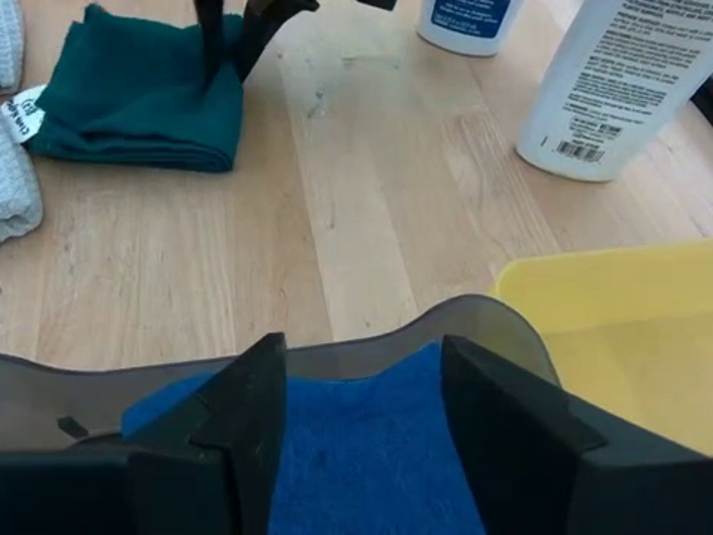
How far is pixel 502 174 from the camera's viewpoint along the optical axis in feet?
1.031

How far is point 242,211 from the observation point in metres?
0.272

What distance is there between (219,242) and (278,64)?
159 mm

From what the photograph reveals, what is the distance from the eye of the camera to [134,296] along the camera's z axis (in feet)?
0.772

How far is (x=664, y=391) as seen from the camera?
25.0 centimetres

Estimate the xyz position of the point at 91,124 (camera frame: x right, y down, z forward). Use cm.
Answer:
(-15.2, -8.2, 26.4)

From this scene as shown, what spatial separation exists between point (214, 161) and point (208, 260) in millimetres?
65

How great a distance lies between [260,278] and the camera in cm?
25.1

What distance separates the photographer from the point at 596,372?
0.819 ft

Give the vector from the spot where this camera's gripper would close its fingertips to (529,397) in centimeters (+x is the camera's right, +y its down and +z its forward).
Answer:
(2.5, 0.0, -3.4)

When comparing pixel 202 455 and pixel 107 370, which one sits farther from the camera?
pixel 107 370

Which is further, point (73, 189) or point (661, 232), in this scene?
point (661, 232)

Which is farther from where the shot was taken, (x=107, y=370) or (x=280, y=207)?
(x=280, y=207)

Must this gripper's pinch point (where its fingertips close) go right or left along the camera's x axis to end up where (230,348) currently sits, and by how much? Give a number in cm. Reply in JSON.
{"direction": "left", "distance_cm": 6.2}

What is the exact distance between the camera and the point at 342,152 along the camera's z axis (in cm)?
30.6

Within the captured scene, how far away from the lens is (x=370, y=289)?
25.7cm

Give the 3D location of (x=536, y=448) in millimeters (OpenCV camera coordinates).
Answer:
(25, 25, 69)

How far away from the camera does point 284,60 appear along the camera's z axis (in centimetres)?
34.7

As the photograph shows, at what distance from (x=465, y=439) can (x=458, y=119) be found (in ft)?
0.934

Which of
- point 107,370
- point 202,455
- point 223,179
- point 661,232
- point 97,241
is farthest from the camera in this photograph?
point 661,232

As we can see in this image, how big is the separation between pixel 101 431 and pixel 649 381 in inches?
10.18

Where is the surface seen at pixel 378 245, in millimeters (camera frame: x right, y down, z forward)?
(11, -12, 273)

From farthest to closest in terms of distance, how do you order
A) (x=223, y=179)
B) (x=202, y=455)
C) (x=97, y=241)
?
(x=223, y=179) > (x=97, y=241) > (x=202, y=455)

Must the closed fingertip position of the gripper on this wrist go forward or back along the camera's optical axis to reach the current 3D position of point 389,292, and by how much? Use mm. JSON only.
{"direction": "forward", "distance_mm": 148}

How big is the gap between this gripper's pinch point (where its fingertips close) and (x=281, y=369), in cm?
2.5

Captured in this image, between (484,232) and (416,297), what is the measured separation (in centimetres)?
6.3

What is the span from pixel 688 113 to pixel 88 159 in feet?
1.362
